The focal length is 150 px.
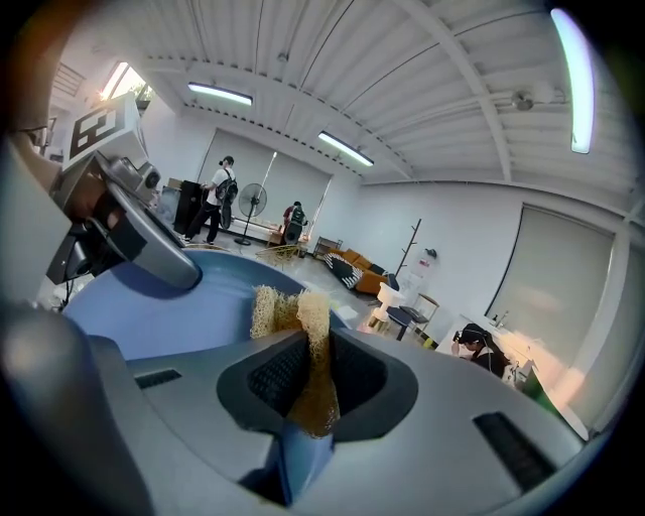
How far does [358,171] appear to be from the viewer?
4109 millimetres

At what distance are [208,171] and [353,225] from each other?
423.9 cm

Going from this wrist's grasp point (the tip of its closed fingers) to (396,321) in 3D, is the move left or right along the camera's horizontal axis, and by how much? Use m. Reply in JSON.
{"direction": "right", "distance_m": 0.848}

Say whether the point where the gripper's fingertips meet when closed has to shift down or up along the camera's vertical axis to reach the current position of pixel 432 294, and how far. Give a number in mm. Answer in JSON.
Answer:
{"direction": "down", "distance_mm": 610}

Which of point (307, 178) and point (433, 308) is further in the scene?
point (307, 178)

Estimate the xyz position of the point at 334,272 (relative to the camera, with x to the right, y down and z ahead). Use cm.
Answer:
(30.9, 44.8, 366.1)

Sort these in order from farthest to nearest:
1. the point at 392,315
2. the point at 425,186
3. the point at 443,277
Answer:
1. the point at 425,186
2. the point at 443,277
3. the point at 392,315

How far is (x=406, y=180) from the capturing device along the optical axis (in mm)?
2946

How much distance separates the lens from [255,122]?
2832 millimetres

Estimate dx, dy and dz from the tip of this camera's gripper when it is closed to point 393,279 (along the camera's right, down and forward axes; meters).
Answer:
(0.918, 0.269, 1.695)

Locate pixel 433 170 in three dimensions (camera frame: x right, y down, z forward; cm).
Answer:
(219.9, -163.1, 235.4)

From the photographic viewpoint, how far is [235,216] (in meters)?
3.600

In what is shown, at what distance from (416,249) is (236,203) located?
426.3 cm

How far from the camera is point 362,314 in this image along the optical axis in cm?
221.6

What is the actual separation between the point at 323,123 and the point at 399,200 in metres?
2.318

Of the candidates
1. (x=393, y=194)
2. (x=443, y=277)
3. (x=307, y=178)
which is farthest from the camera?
(x=307, y=178)

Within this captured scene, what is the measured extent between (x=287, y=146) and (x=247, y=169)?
120.2 centimetres

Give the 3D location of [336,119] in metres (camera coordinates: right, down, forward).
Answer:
(0.236, -2.153, 1.955)

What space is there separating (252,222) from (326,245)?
2.208 m

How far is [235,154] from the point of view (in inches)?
124.11

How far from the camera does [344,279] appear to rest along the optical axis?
3143 millimetres

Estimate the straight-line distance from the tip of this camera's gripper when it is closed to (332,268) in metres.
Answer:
3.616

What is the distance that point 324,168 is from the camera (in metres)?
3.951

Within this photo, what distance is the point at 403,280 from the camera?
2400 millimetres

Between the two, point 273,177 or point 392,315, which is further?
point 273,177

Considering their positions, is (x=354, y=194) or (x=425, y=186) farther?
(x=354, y=194)

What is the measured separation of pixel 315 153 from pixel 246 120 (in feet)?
6.582
